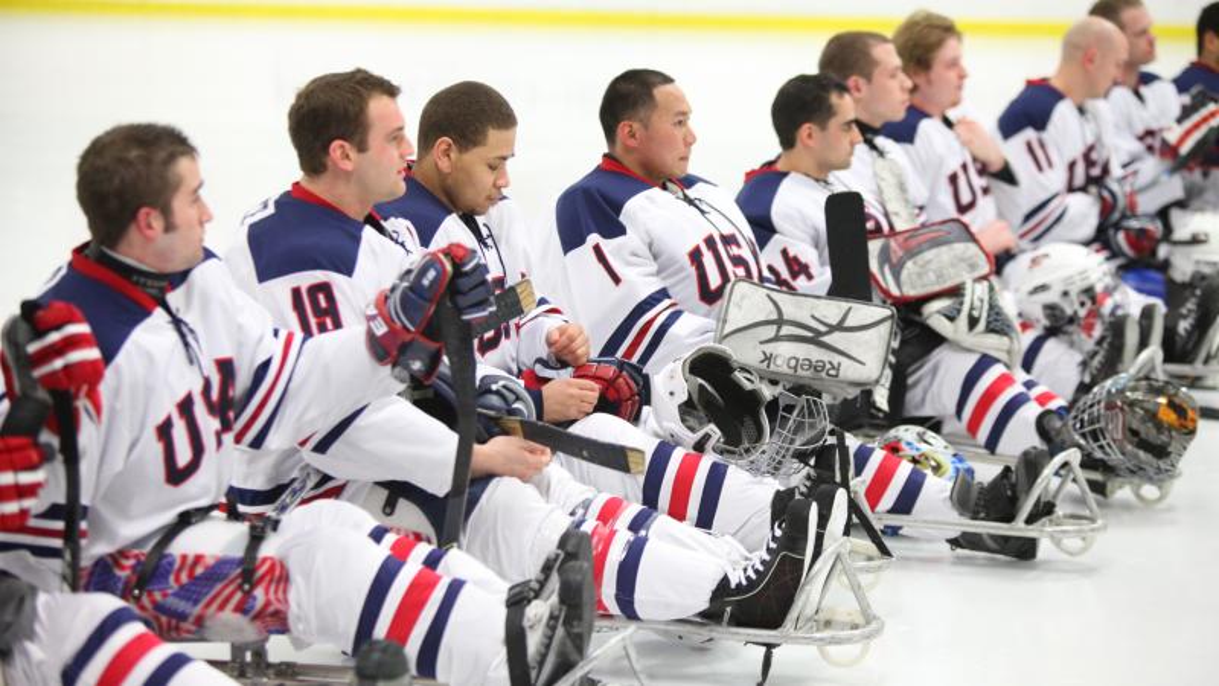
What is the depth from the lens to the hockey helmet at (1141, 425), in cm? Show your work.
Edges: (1068, 422), (1199, 422)
Physical span across the line of sight ≈ 32.5 cm
Span in the image = 1199 − 1068 = 131 px
Focal length ≈ 3730 px
Depth = focal length × physical span / span in the image = 3730 × 32.5 / 131 = 925.4 cm
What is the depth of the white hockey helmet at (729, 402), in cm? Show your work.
Edges: (655, 373), (811, 451)
Physical span across the line of sight ≈ 36.0 cm
Span in the image = √((811 − 655)² + (451 − 373)²) = 174 px
Depth = focal length × physical span / span in the image = 3730 × 36.0 / 174 = 771.7 cm
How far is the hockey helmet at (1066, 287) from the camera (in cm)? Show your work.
Edges: (1001, 282), (1117, 282)
Physical span across the line of sight ≈ 34.3 cm
Span in the image = 1117 − 1001 = 116 px
Depth = focal length × physical span / span in the image = 3730 × 34.3 / 116 = 1102.9 cm
